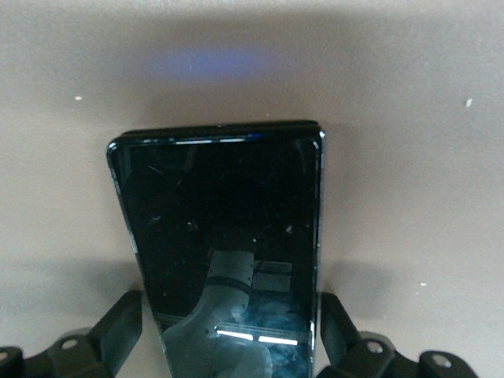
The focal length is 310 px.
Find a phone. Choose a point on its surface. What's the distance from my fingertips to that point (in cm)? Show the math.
Where the fingertips would meet: at (233, 301), depth ~ 16.4 cm
Phone: at (219, 200), depth ~ 10.6 cm
Ahead = object depth - fingertip depth = 10.6 - 16.4 = -5.8 cm
Right of the fingertips ~ -0.1 cm
Down from the fingertips ~ -5.6 cm
Total distance = sqrt(ahead**2 + right**2 + down**2) = sqrt((-5.8)**2 + (-0.1)**2 + (-5.6)**2) = 8.1 cm
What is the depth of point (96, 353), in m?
0.108
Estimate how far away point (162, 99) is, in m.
0.099
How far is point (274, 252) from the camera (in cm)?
11.4
